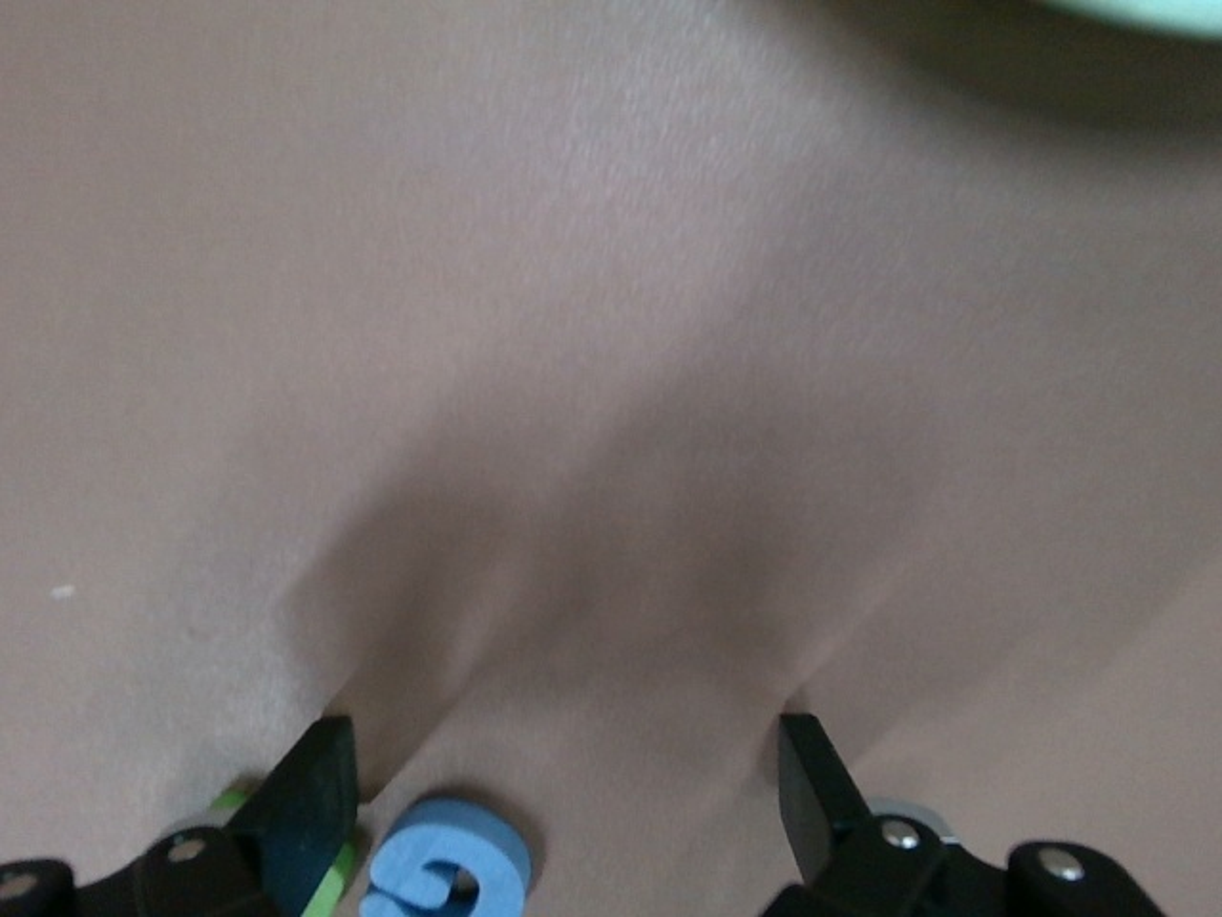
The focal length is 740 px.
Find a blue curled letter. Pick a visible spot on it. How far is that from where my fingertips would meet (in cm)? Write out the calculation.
Where the fingertips would meet: at (566, 730), depth ≈ 16.4 cm
Blue curled letter: at (440, 839), depth ≈ 14.1 cm
Ahead = object depth - fingertip depth = 14.1 - 16.4 = -2.3 cm
Right of the fingertips ≈ -2.3 cm
Down from the fingertips ≈ 1.3 cm
Straight-line distance = √(ahead² + right² + down²) = √((-2.3)² + (-2.3)² + 1.3²) = 3.5 cm
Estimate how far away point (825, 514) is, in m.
0.137
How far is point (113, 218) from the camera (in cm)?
12.9
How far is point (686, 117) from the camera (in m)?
0.126
